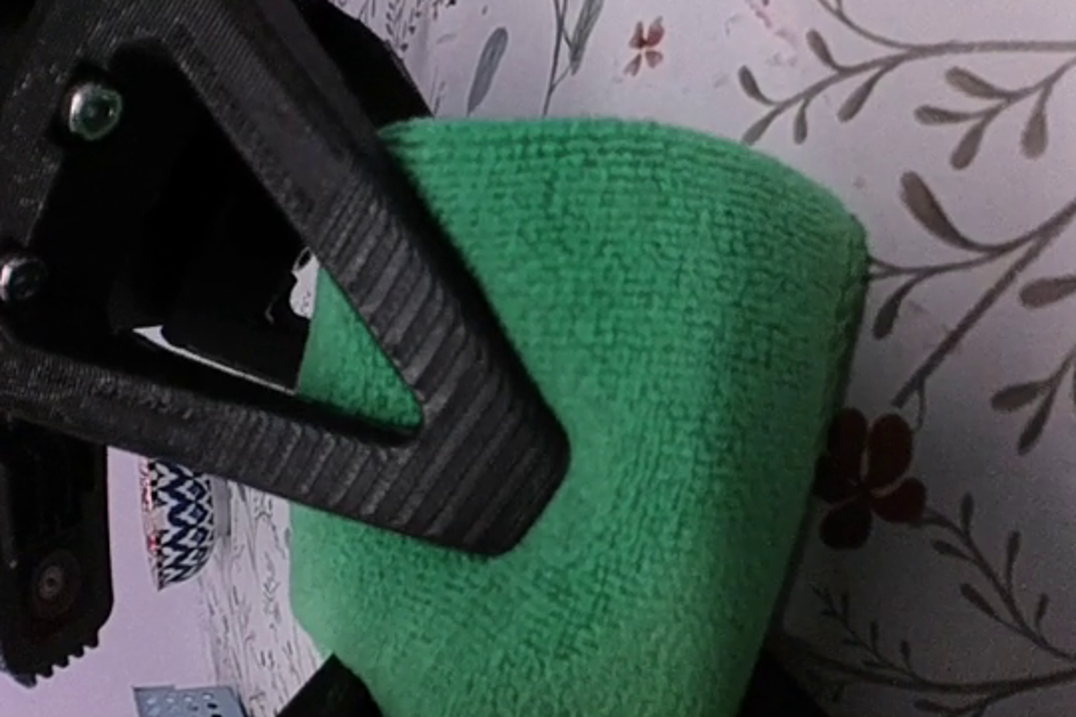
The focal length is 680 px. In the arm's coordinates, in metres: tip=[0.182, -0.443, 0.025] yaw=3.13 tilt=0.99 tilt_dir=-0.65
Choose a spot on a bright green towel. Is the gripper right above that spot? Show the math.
Bright green towel: at (668, 277)
Spot straight below the gripper: (656, 625)
Offset right in the image ≈ 0.034 m
Offset up in the image ≈ 0.053 m
Image right, in the arm's axes = (cos(yaw), sin(yaw)) = (cos(3.13), sin(3.13)) = (-1.000, 0.012)
Image up, in the arm's axes = (-sin(yaw), cos(yaw)) = (-0.012, -1.000)
Move = offset right * image right + offset up * image up = 0.034 * (-1.000, 0.012) + 0.053 * (-0.012, -1.000) = (-0.035, -0.053) m
New position = tip + move = (0.182, -0.443) + (-0.035, -0.053) = (0.147, -0.496) m
Length of the move = sqrt((-0.035)^2 + (-0.053)^2) = 0.064 m
Lined up (within 0.02 m)? 0.064 >= 0.02, so no
